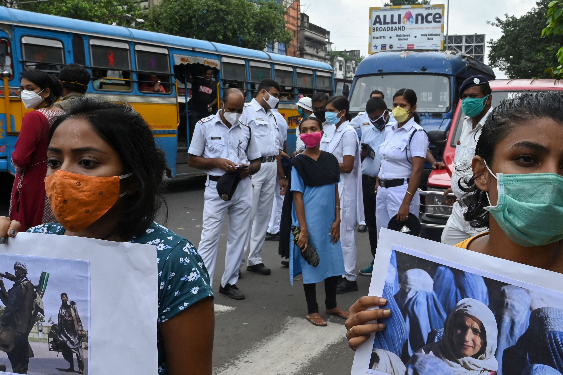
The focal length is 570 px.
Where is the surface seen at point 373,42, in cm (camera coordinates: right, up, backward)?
(401, 628, -2448)

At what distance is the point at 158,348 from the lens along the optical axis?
139 cm

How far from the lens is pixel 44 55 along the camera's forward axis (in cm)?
967

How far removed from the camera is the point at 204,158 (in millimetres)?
5424

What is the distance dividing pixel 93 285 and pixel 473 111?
3104 millimetres

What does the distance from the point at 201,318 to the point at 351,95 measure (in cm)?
986

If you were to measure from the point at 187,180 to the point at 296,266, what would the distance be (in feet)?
31.1

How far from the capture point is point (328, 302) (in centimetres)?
484

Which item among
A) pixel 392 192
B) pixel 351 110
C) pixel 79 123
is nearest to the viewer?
pixel 79 123

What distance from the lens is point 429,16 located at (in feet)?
76.1

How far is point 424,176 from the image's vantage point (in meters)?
8.41

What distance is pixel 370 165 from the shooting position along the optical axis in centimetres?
619

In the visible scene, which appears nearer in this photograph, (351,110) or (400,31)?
(351,110)

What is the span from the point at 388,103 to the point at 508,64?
67.8ft

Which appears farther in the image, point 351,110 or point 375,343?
point 351,110

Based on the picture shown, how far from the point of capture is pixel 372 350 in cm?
129

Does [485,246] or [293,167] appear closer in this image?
[485,246]

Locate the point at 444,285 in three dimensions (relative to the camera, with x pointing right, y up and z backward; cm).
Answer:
(36, -22, -124)

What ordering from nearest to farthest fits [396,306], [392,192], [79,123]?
[396,306]
[79,123]
[392,192]

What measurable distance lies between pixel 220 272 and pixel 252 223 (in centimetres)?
65

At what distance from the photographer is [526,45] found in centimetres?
2599

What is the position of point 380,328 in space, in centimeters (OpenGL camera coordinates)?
(22, -32, -127)

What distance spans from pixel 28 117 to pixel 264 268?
3293mm
